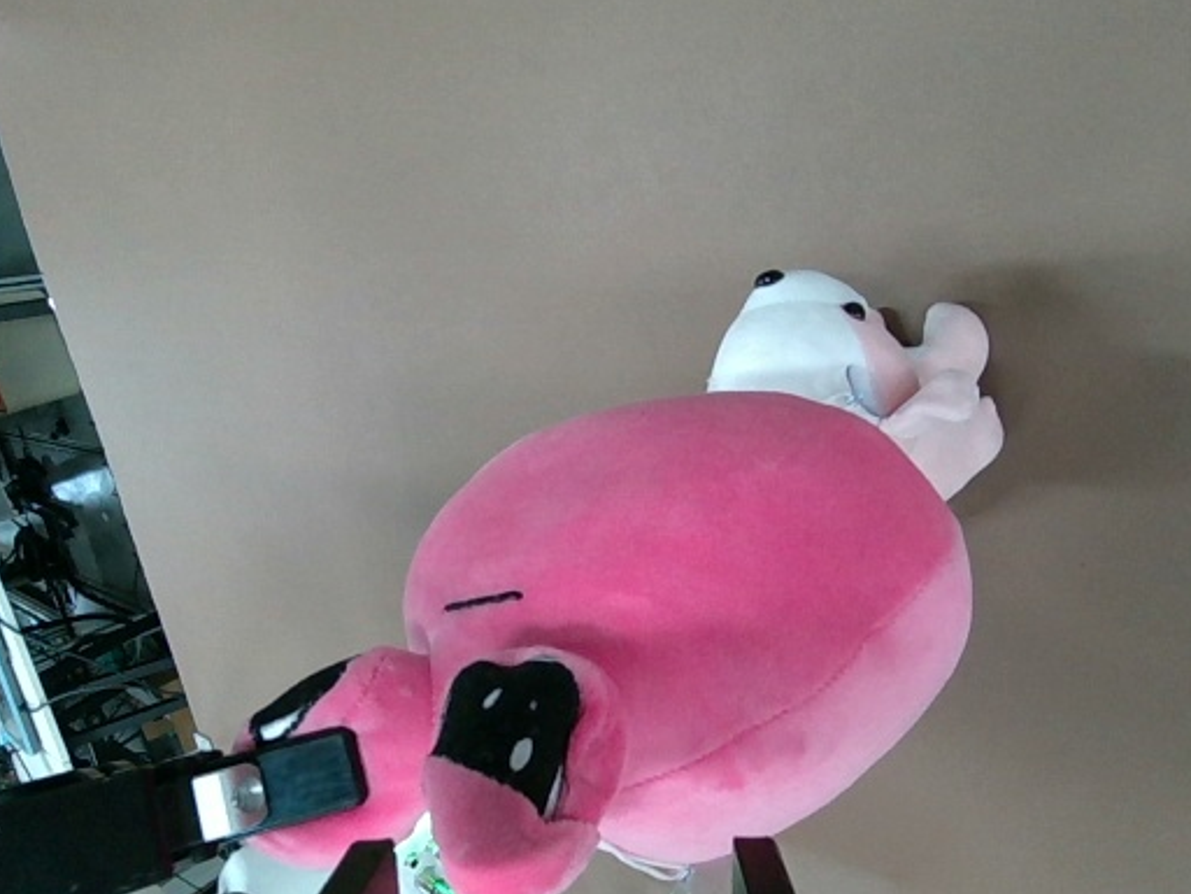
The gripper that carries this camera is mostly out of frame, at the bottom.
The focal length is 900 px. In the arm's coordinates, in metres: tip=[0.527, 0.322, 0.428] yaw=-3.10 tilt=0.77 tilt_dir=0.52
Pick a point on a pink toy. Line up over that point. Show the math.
Pink toy: pixel (687, 608)
Going straight down, the gripper lands at: (800, 674)
Offset right in the picture ≈ -0.025 m
Offset up in the picture ≈ 0.016 m
Picture right, in the arm's axes = (cos(yaw), sin(yaw)) = (cos(-3.10), sin(-3.10)) = (-0.999, -0.042)
Picture up, in the arm's axes = (-sin(yaw), cos(yaw)) = (0.042, -0.999)
Move = offset right * picture right + offset up * picture up = -0.025 * (-0.999, -0.042) + 0.016 * (0.042, -0.999) = (0.026, -0.015) m
Target = tip + move = (0.527, 0.322) + (0.026, -0.015) = (0.553, 0.307) m
Distance to move = sqrt(0.026^2 + (-0.015)^2) = 0.030 m
Lined up before the move (within 0.02 m)? 0.030 >= 0.02, so no
